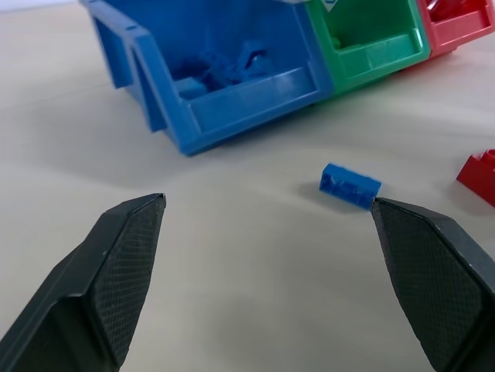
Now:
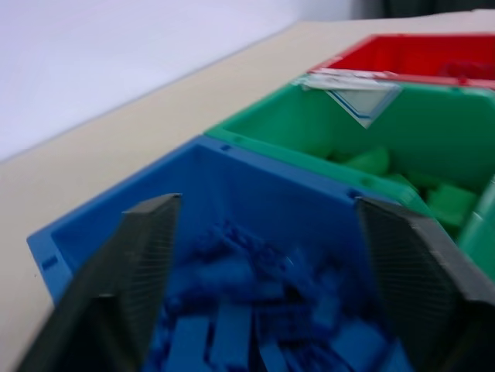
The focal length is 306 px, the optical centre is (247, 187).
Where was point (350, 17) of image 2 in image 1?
out of view
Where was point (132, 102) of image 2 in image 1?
out of view
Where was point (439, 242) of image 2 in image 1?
on the gripper
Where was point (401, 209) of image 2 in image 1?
on the gripper
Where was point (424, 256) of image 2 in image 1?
on the gripper
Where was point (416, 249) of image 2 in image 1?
on the gripper
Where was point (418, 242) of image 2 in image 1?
on the gripper
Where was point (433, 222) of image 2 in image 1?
on the gripper
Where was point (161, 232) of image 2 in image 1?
on the gripper
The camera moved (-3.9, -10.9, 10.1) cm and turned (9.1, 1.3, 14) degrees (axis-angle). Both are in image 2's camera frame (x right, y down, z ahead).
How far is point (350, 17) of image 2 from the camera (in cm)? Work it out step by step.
Match in image 1: out of view, so can't triangulate
Depth: about 86.7 cm
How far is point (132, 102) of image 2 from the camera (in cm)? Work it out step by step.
Match in image 1: out of view, so can't triangulate
Depth: about 57.6 cm
